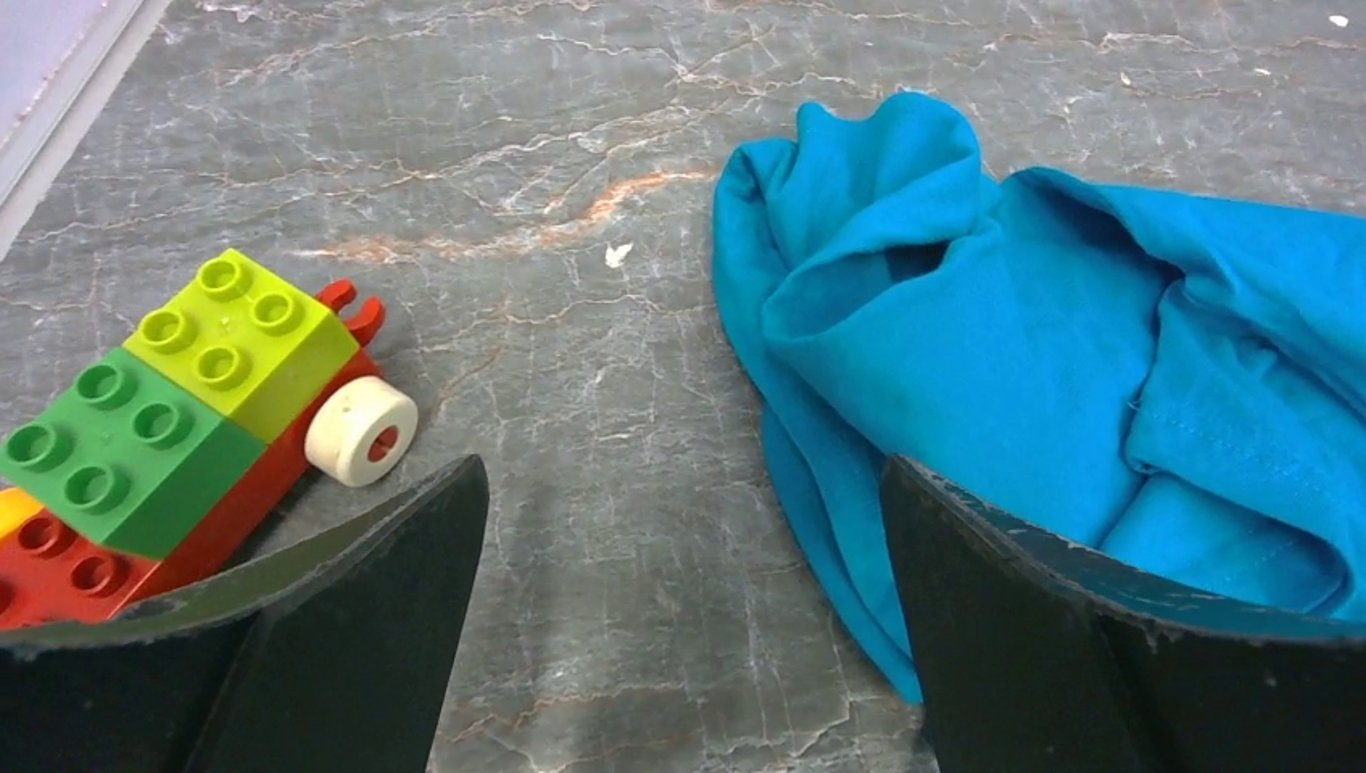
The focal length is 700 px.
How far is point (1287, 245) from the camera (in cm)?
20.7
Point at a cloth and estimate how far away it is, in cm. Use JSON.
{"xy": [1068, 337], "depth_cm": 19.0}
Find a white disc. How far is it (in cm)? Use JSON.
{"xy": [363, 427], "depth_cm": 16.8}
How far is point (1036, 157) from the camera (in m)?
0.249
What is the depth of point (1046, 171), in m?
0.227
